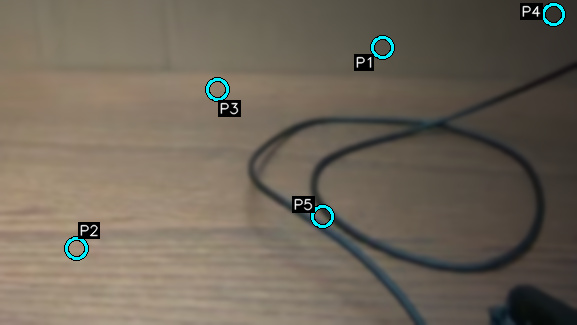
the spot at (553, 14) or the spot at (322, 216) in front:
the spot at (322, 216)
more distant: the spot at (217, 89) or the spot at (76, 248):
the spot at (217, 89)
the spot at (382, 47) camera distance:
611 mm
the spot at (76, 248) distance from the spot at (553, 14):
470 mm
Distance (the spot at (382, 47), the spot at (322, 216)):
248 mm
